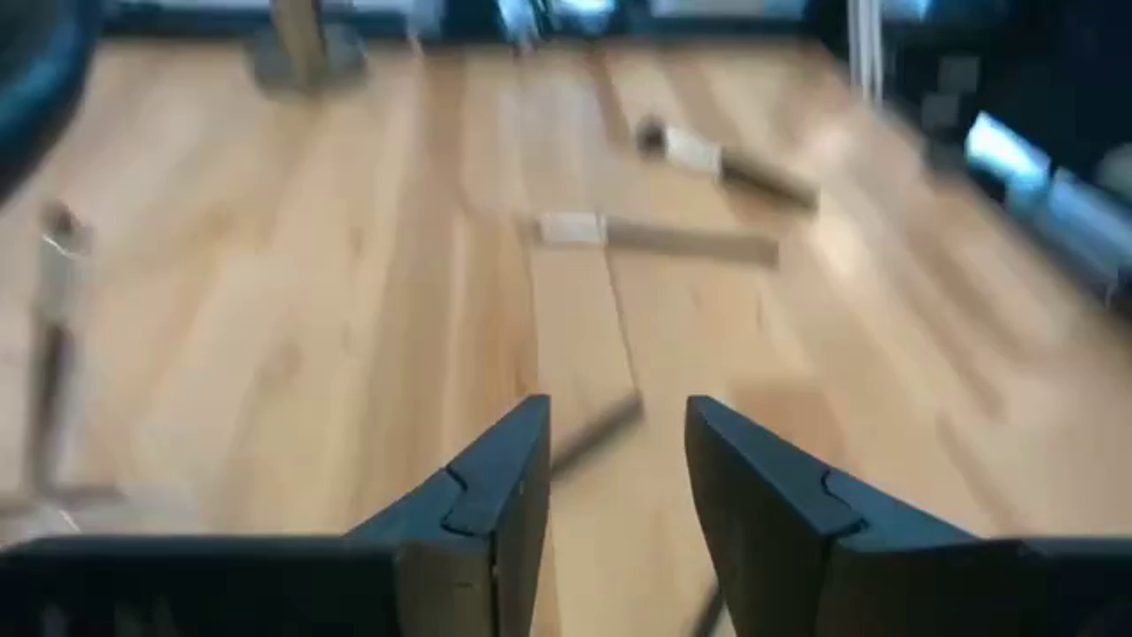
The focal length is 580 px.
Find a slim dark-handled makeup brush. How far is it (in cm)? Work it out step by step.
Position in the image: (665, 142)
Edges: (638, 132), (815, 191)
Span in the image = √((815 - 638)² + (191 - 132)²) = 187 px
Physical span ≈ 13.8 cm
Depth = focal length × physical span / span in the image = 580 × 13.8 / 187 = 42.8 cm
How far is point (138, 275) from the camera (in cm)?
31.7
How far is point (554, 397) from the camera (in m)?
0.271
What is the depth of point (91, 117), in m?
0.441
